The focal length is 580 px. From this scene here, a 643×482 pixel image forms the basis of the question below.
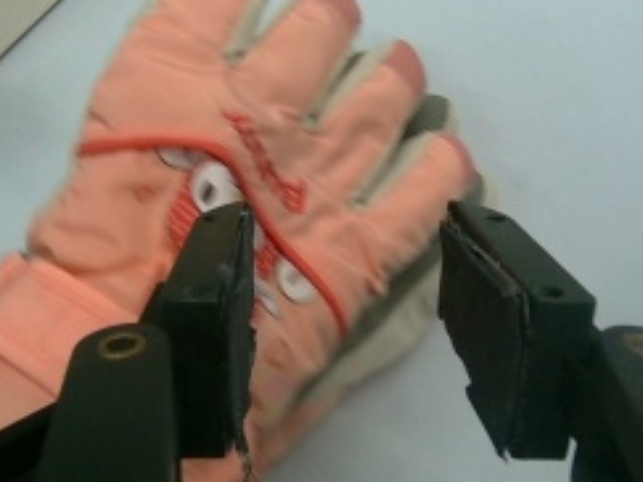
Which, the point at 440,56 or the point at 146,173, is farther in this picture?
the point at 440,56

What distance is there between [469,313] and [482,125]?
17.6 cm

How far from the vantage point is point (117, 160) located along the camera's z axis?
15.9cm

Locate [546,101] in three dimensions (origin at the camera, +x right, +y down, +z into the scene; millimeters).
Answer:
(99, -62, 255)

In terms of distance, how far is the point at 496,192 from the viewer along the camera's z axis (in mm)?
237

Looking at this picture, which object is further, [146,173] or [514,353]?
[146,173]

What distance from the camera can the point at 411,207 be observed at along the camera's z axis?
17.8 cm

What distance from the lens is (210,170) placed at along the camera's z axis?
6.34 inches

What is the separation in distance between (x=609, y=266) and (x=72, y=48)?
271 millimetres

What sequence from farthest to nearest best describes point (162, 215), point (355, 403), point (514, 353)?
point (355, 403)
point (162, 215)
point (514, 353)

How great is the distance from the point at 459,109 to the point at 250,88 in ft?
0.394

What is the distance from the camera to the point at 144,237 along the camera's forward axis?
0.515 ft

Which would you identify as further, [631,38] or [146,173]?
[631,38]

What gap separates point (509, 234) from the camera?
9.3 centimetres

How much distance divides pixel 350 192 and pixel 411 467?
0.092 meters

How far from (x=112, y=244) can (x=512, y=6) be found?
23.0 cm

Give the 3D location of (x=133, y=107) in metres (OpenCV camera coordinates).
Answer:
(-0.055, -0.039, 0.164)

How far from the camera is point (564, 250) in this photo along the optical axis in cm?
22.3

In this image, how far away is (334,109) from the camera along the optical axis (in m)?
0.184

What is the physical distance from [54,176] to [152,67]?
4.54 inches

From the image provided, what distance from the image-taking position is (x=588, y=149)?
0.242 m

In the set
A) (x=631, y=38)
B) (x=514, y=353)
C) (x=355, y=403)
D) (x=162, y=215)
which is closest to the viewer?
(x=514, y=353)

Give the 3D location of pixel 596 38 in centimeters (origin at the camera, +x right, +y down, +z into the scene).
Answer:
(12.9, -9.5, 26.9)
